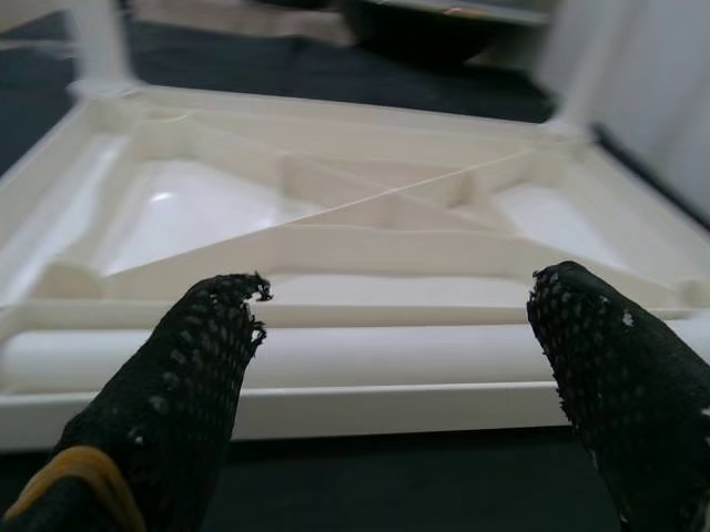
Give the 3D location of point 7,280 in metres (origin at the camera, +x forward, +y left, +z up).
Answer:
(0.190, 0.148, -0.007)

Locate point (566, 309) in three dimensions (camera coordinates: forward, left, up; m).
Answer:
(0.085, -0.040, -0.008)

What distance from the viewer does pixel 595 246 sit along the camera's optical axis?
323 millimetres

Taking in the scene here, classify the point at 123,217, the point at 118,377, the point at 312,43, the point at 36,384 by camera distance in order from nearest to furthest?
the point at 118,377, the point at 36,384, the point at 123,217, the point at 312,43

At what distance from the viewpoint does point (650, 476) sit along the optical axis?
0.206 ft

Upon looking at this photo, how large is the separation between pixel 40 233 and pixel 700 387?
26.3cm

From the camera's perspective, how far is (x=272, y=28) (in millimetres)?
885

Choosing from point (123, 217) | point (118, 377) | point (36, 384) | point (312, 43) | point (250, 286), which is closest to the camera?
point (118, 377)

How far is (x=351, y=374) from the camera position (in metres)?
0.163

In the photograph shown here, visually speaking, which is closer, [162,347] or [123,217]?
[162,347]

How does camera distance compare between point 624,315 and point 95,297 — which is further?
point 95,297

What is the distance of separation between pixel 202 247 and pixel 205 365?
0.493ft

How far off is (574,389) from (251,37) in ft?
2.932

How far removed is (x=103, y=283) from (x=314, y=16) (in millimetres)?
836

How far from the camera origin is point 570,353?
0.083 metres

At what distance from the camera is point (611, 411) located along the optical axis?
0.070 meters

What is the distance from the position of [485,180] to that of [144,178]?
0.823ft

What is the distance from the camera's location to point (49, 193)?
9.88 inches

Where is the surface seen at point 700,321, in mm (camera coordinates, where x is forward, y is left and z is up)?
(197, -153, -25)

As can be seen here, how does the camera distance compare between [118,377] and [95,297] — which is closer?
[118,377]

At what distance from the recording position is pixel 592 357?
76 mm

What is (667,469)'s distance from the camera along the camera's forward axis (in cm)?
6.0

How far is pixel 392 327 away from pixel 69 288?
5.46 inches
